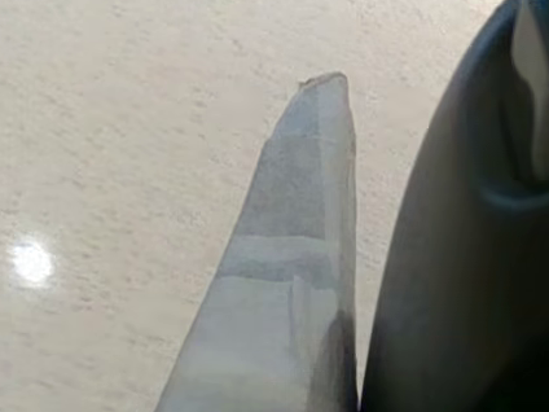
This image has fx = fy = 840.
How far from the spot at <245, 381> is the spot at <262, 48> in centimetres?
From the spot at <262, 48> to the spot at <245, 381> it is 42.8 cm.
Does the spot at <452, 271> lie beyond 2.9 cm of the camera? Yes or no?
yes
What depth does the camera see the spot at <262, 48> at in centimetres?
The scene depth at the spot at <262, 48> is 49.9 cm.
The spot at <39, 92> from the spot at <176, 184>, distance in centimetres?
The direct distance between the spot at <39, 92> and the spot at <176, 184> works out to 11.5 cm.
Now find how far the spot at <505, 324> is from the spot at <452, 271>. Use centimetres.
The spot at <452, 271> and the spot at <505, 324> are 0.9 cm apart.
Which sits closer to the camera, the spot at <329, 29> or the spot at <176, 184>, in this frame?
Measured from the camera, the closer of the spot at <329, 29> and the spot at <176, 184> is the spot at <176, 184>.
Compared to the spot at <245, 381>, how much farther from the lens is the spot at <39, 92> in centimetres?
The front-to-back separation from the spot at <245, 381> back to the spot at <39, 92> is 40.0 cm.
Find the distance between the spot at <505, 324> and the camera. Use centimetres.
Seen from the camera, the spot at <505, 324> lies at a depth of 6.2 cm.
